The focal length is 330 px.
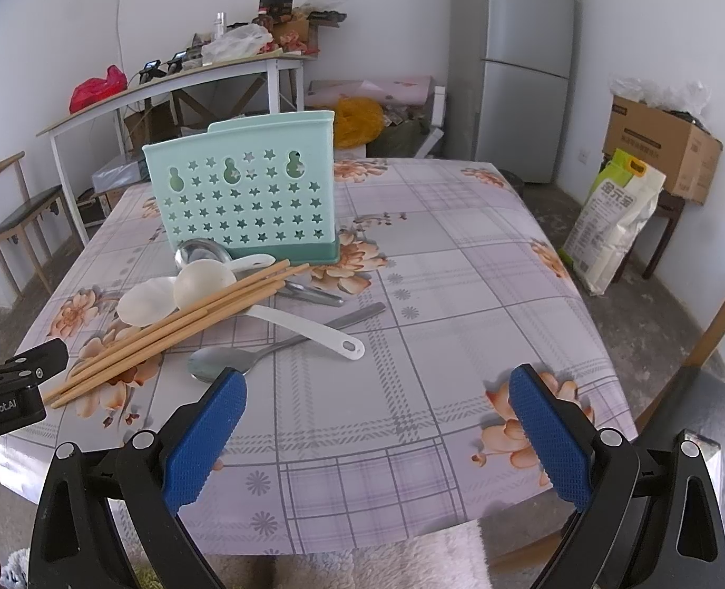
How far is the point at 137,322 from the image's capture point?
0.251 m

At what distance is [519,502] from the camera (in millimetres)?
143

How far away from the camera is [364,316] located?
26.5 centimetres

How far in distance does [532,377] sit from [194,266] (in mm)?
269

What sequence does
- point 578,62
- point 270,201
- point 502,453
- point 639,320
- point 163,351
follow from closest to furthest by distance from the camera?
point 502,453, point 163,351, point 270,201, point 639,320, point 578,62

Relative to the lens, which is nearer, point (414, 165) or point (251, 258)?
point (251, 258)

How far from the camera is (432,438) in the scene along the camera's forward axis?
17.9 centimetres

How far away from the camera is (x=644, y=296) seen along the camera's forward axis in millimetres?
948

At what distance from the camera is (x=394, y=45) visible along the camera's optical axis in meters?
1.631

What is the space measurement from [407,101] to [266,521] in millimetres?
2021

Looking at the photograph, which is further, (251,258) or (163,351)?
(251,258)

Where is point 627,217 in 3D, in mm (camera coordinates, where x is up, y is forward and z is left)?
(249, 788, -875)

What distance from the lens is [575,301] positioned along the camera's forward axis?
276 mm

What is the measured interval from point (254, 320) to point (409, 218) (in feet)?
0.765

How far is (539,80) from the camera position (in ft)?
4.210

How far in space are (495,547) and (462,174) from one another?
55.0cm

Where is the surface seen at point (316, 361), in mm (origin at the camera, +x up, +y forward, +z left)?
(-48, 229, 33)

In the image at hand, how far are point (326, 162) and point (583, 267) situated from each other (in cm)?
109.5

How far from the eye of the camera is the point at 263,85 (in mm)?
1624

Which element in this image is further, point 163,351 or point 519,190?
point 519,190

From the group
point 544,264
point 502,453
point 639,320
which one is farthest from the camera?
point 639,320

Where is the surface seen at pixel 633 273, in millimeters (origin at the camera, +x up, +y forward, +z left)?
(79, 1061, -1188)

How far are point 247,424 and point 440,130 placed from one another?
210.0 cm
